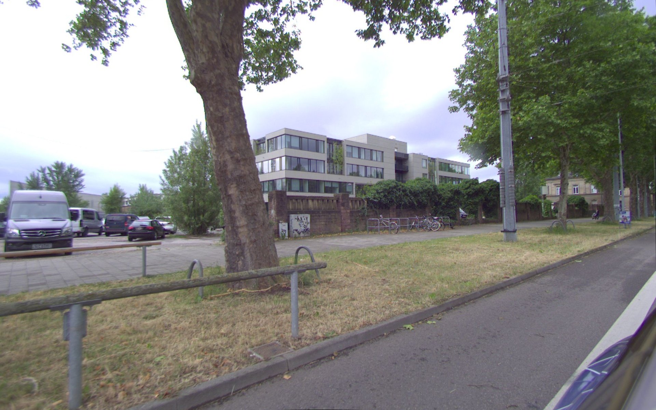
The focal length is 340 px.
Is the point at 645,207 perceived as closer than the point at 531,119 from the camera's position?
No

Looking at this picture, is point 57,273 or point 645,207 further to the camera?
point 645,207

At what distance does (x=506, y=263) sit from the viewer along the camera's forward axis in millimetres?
8535

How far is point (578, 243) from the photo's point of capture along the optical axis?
13182mm

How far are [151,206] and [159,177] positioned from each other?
103ft

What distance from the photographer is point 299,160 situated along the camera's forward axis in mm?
61796

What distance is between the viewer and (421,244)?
44.8 feet

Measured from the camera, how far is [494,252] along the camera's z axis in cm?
1071

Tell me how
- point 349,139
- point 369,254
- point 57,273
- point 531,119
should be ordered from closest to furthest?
point 57,273 < point 369,254 < point 531,119 < point 349,139

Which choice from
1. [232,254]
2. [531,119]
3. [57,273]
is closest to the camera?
[232,254]

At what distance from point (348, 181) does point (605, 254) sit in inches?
2345

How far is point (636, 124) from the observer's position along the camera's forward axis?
24527 millimetres

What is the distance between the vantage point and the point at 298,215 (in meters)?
17.6

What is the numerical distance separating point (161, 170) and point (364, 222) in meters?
16.4

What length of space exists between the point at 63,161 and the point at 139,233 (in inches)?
1452

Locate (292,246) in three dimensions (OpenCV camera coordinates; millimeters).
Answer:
(-1274, 1780, 13907)

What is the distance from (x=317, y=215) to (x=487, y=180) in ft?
80.8

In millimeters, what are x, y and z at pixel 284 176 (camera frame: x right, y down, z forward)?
(-6804, -4204, 59553)

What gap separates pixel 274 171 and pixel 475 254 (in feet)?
177

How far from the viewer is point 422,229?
77.5 ft

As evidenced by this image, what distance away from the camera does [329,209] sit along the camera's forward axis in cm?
1986

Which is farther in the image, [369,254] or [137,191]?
[137,191]

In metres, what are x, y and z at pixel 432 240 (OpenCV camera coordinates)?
(4.85, 1.69, 15.08)
